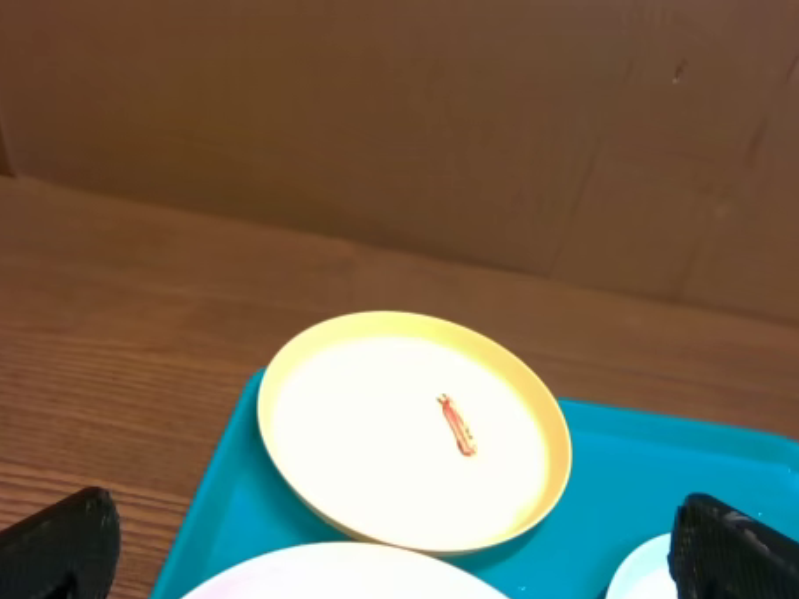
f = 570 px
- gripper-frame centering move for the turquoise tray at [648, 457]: right: 17.0 cm, then down: 17.9 cm
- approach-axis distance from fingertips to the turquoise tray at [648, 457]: 23.0 cm
